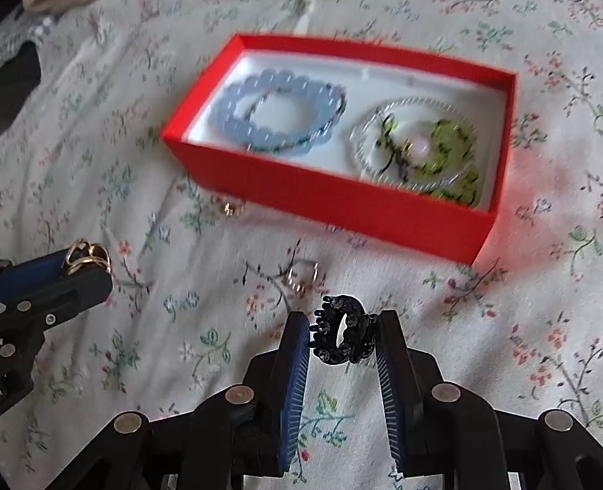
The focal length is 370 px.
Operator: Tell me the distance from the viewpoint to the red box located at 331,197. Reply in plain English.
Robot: Close to 177 mm.
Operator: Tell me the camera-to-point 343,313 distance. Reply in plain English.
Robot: About 129 mm.
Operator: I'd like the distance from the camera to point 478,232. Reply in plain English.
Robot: It's roughly 148 mm from the lens.
